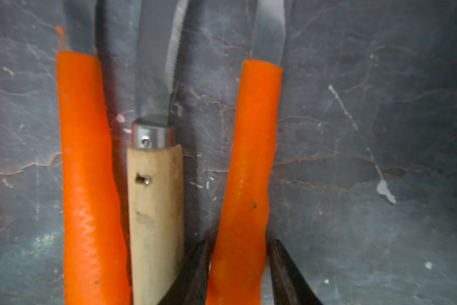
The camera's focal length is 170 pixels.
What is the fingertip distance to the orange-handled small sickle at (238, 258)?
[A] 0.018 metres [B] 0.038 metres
A

